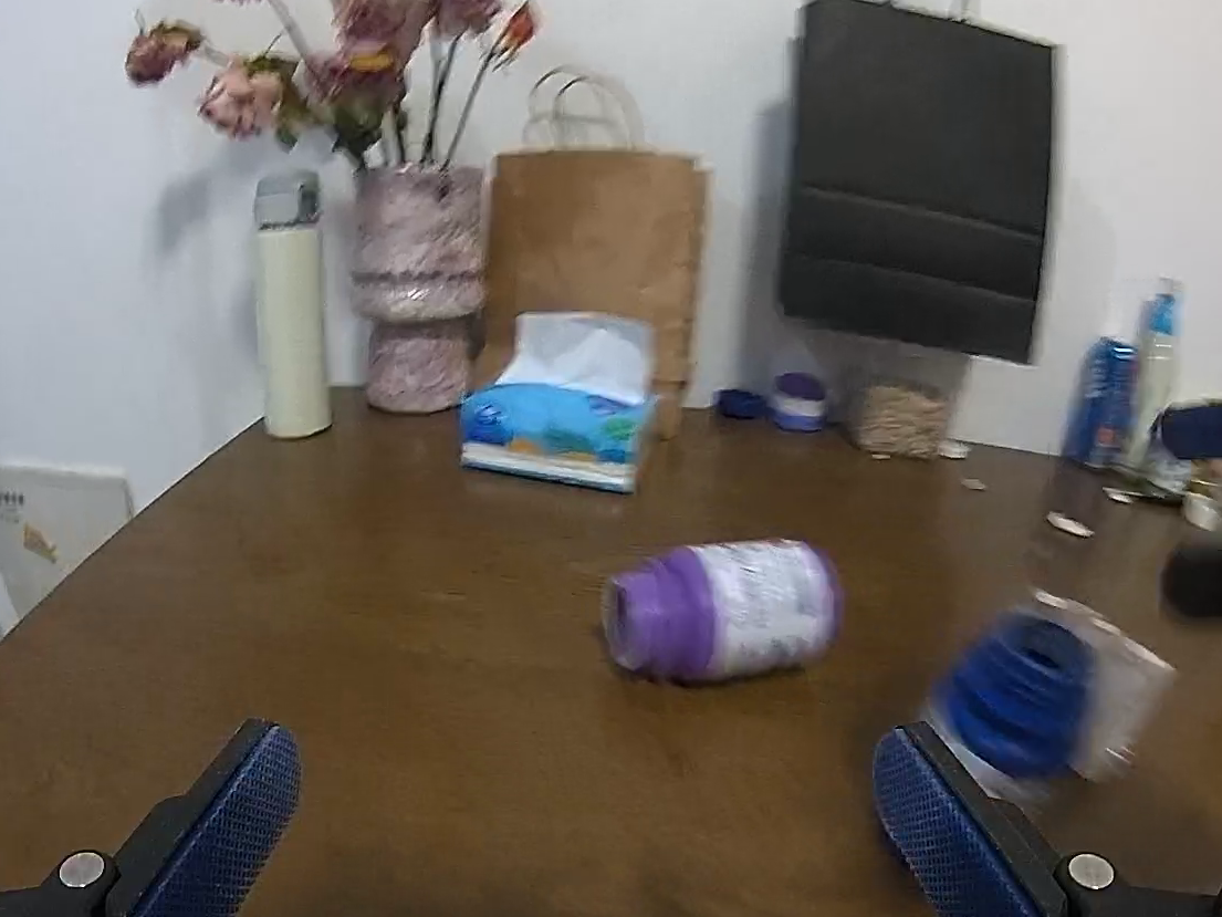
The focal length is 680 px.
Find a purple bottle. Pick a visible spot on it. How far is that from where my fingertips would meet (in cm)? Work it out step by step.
Where the fingertips would meet: pixel (582, 705), depth: about 13.1 cm
Purple bottle: pixel (733, 608), depth: about 28.6 cm
Forward = object depth - fingertip depth = 28.6 - 13.1 = 15.5 cm
Right of the fingertips: about 6.4 cm
Down from the fingertips: about 0.0 cm
Distance = sqrt(forward^2 + right^2 + down^2) = sqrt(15.5^2 + 6.4^2 + 0.0^2) = 16.8 cm
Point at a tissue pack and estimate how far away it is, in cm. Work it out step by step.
Position in the image: (567, 414)
Edges: (493, 383), (653, 411)
Size in pixels = sqrt((653 - 493)^2 + (411 - 383)^2) = 162 px
True size: about 12.7 cm
Depth = focal length * true size / size in pixels = 680 * 12.7 / 162 = 53.3 cm
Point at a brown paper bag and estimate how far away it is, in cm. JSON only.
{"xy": [592, 229], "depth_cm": 58.4}
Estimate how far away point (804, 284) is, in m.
0.55
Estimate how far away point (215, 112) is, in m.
0.41
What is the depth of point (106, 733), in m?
0.24
